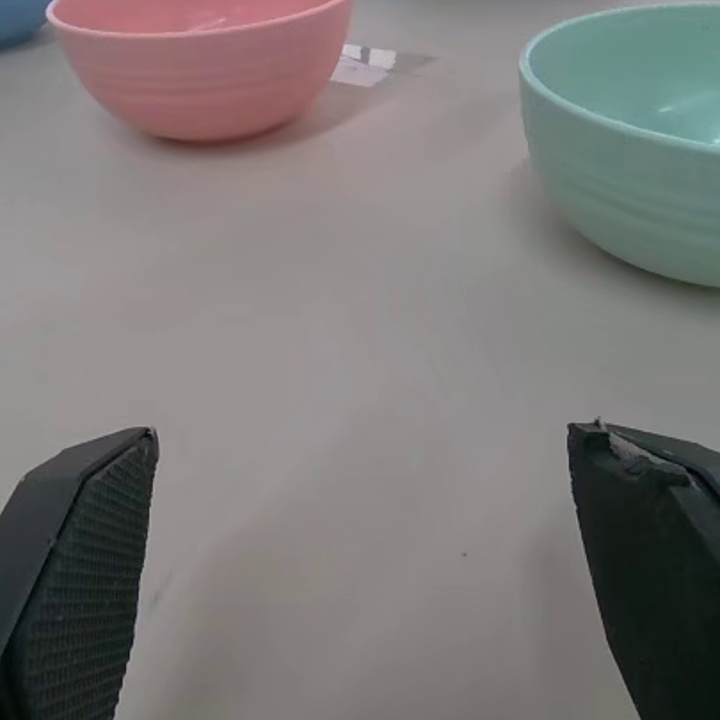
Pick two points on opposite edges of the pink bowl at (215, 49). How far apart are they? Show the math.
Actual span ≈ 10.9 cm
Edge pixels: (64, 49), (340, 49)
Apparent span = 340 - 64 = 276 px
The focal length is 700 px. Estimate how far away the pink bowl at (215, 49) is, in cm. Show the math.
Depth = focal length * actual span / apparent span = 700 * 10.9 / 276 = 27.6 cm
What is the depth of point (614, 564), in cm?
8.6
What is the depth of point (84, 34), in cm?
25.9
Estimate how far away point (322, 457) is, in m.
0.166
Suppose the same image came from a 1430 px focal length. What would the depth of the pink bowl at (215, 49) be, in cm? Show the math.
Depth = focal length * actual span / apparent span = 1430 * 10.9 / 276 = 56.5 cm
